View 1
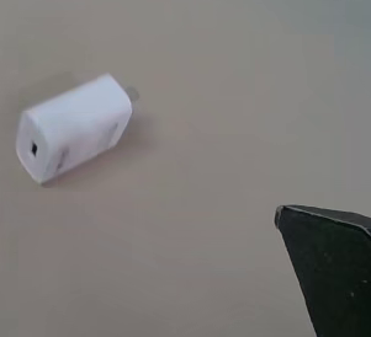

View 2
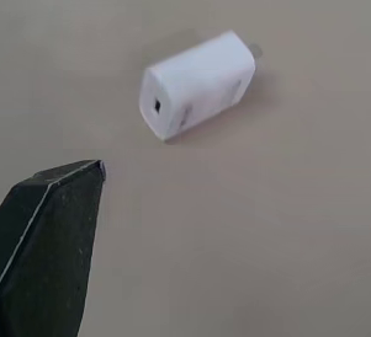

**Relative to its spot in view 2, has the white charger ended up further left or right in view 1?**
left

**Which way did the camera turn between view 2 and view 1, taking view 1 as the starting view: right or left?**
left

